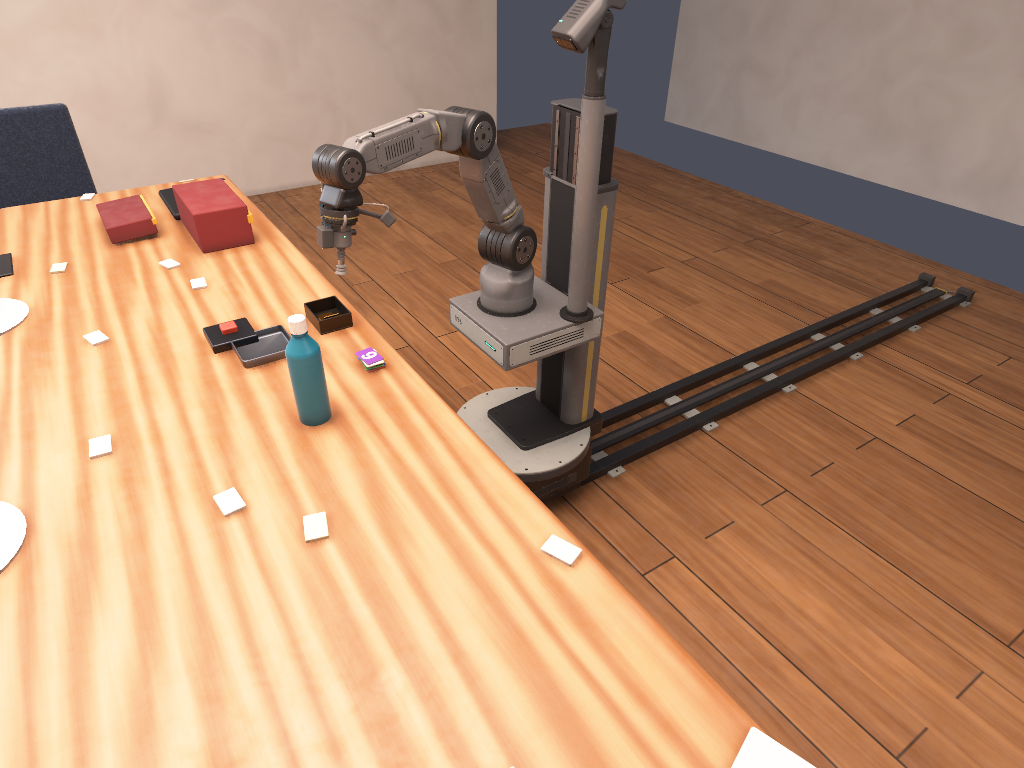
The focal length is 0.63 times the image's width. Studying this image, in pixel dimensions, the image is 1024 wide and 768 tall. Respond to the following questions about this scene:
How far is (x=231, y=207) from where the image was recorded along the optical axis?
74.52 inches

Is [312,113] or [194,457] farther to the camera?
[312,113]

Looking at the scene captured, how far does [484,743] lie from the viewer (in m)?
0.777

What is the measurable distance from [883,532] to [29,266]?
2630 mm

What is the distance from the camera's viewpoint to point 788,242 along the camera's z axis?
13.018 ft

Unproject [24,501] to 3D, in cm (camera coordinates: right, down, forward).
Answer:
(-80.7, 19.4, 108.9)

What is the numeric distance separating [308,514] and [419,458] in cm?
21.7

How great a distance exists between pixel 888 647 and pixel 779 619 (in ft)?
0.890

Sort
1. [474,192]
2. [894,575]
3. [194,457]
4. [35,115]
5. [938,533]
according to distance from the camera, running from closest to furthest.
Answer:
[194,457]
[474,192]
[894,575]
[938,533]
[35,115]

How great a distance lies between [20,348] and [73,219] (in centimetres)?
84.2

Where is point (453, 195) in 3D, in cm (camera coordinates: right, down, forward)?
(-40.7, -131.0, 457.2)

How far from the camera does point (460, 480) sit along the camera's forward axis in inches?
45.11

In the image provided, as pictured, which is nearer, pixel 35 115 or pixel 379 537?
pixel 379 537

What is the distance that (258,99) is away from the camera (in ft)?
13.925

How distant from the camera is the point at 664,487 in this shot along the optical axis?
2.204m

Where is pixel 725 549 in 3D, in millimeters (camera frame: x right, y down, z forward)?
(645, 500, 1987)

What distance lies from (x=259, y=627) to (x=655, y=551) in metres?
1.337

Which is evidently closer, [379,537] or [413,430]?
[379,537]

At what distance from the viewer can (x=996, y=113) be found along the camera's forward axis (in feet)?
13.733

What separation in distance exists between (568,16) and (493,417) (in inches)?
44.89

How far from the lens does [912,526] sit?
2076 millimetres

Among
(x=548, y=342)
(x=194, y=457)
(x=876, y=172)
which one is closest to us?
(x=194, y=457)

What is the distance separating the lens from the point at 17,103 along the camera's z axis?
11.790 feet
